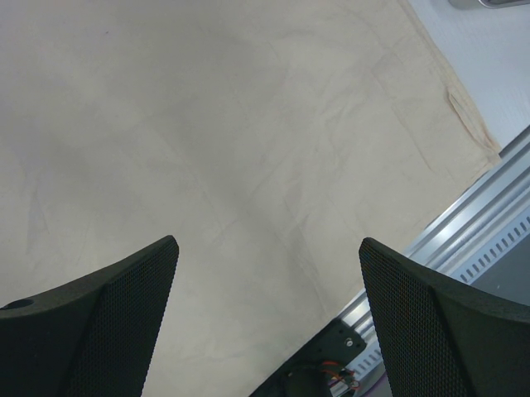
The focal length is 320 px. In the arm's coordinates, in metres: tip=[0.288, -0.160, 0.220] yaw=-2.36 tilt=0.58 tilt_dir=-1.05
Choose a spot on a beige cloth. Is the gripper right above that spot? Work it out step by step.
Beige cloth: at (271, 132)
Spot straight below the gripper: (238, 162)
Offset right in the picture ≈ 0.035 m
Offset up in the picture ≈ 0.031 m
Picture right, in the arm's axes = (cos(yaw), sin(yaw)) = (cos(-2.36), sin(-2.36)) = (-0.710, -0.704)
Picture up, in the arm's axes = (-sin(yaw), cos(yaw)) = (0.704, -0.710)
Move = offset right · picture right + offset up · picture up = 0.035 · (-0.710, -0.704) + 0.031 · (0.704, -0.710) = (-0.003, -0.047) m
Goal = tip + move = (0.288, -0.160) + (-0.003, -0.047) = (0.285, -0.207) m
Length of the move = √((-0.003)² + (-0.047)²) = 0.047 m
Lined up (within 0.02 m)? 0.047 ≥ 0.02, so no
